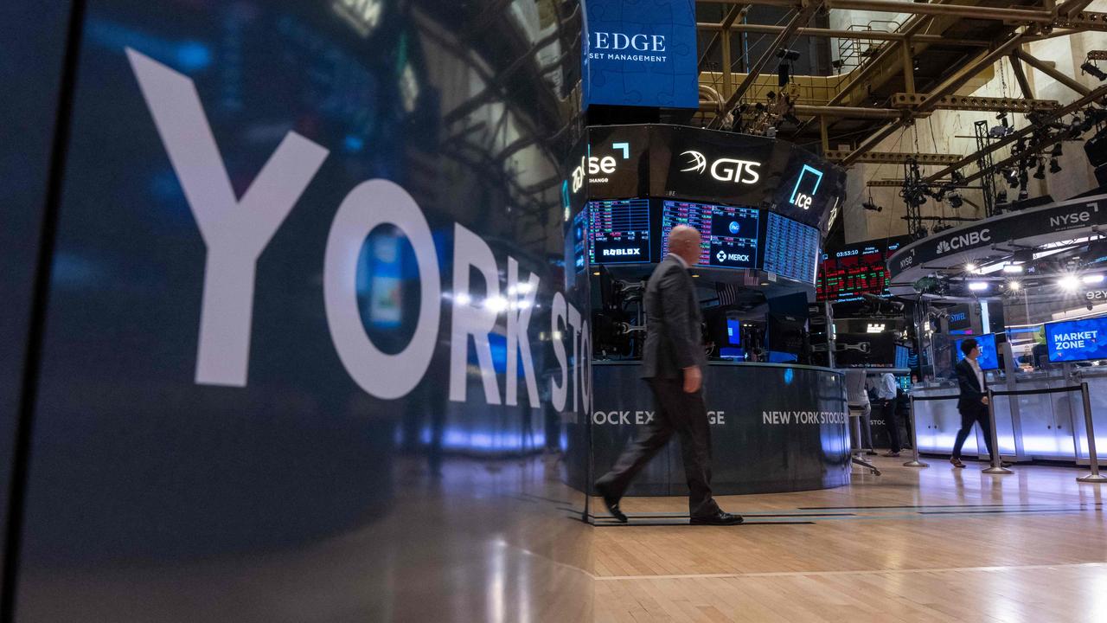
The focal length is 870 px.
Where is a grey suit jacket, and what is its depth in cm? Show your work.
Position in the image: (671, 323)
Edge pixels: (671, 256), (671, 377)
Apparent span = 377 − 256 = 121 px
Real span ≈ 67.6 cm
Depth = focal length × real span / apparent span = 870 × 67.6 / 121 = 486.0 cm
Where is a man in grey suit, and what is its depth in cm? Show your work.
Position in the image: (673, 385)
Edge pixels: (680, 225), (693, 524)
Apparent span = √((693 − 680)² + (524 − 225)²) = 299 px
Real span ≈ 168.6 cm
Depth = focal length × real span / apparent span = 870 × 168.6 / 299 = 490.6 cm
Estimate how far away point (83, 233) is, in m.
1.57
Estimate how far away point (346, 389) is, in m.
1.79
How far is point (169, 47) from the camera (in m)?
1.63
